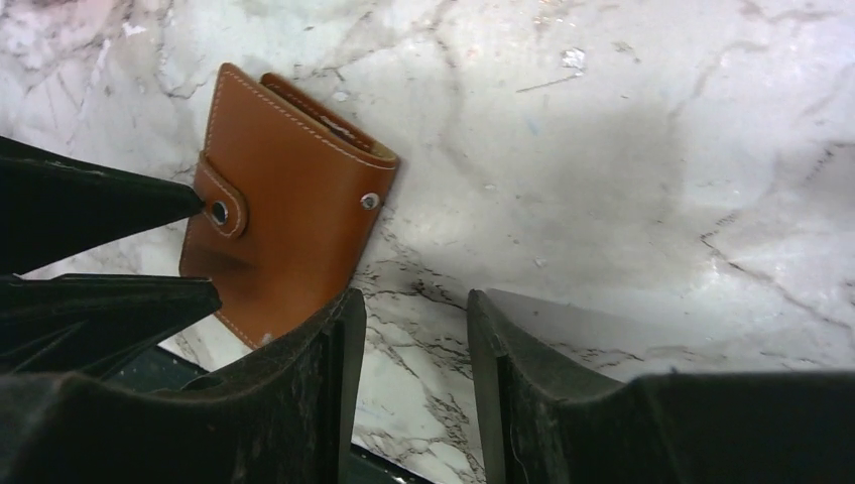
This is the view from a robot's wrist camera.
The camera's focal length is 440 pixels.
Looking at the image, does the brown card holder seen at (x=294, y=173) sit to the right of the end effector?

no

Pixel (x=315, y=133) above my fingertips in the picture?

yes

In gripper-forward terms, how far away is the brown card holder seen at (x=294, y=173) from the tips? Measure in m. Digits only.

0.037

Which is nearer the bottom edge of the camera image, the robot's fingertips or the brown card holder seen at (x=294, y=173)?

the robot's fingertips

